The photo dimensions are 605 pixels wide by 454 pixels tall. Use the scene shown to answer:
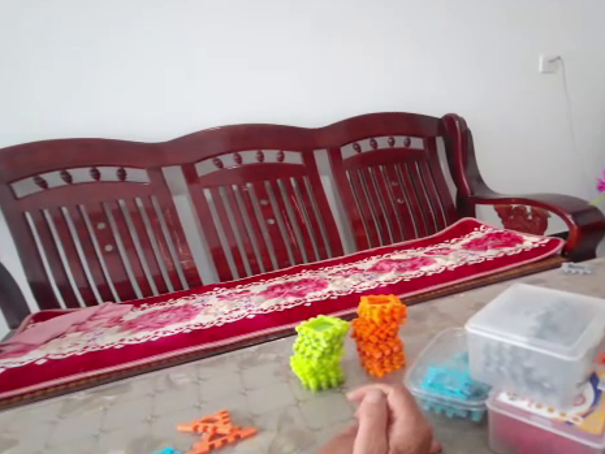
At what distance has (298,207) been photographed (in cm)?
147.2

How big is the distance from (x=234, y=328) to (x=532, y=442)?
736 mm

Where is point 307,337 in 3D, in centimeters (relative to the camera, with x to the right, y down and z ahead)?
(0.9, 18.5, 51.4)

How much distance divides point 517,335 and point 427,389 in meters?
0.164

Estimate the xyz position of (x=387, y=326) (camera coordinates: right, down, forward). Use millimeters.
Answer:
(115, 173, 521)

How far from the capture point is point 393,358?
21.08 inches

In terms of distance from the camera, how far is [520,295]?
1.294 ft

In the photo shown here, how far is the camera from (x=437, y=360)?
495 millimetres

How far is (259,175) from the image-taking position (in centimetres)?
144.4

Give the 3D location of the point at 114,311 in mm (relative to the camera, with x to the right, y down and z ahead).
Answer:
(-532, 330, 1273)

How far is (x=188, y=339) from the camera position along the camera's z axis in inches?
37.86

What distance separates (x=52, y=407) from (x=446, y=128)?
152.9 centimetres

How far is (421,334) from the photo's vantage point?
0.617 meters

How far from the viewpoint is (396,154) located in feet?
5.032

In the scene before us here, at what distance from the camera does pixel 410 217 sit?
1.526 meters
